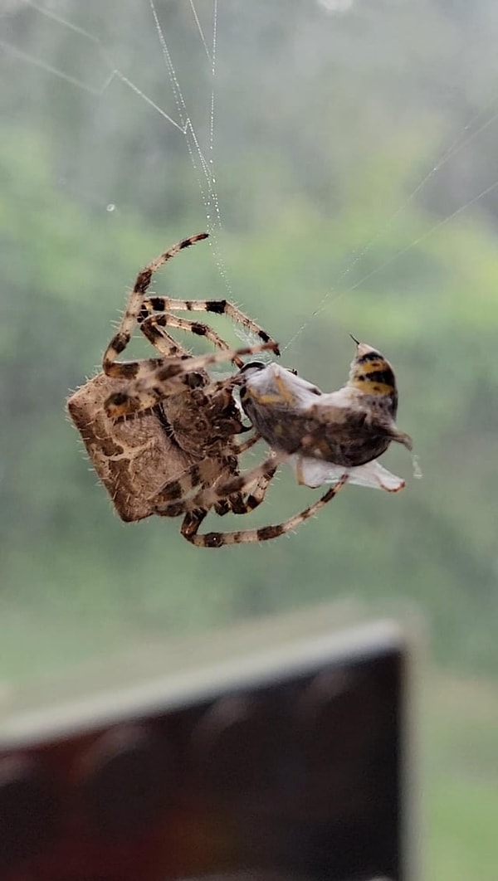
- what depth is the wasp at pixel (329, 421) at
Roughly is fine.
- 8 centimetres
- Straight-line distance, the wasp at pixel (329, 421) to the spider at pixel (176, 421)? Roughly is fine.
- 2 centimetres
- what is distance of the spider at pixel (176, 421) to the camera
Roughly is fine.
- 10 centimetres
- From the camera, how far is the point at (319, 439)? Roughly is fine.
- 8 centimetres
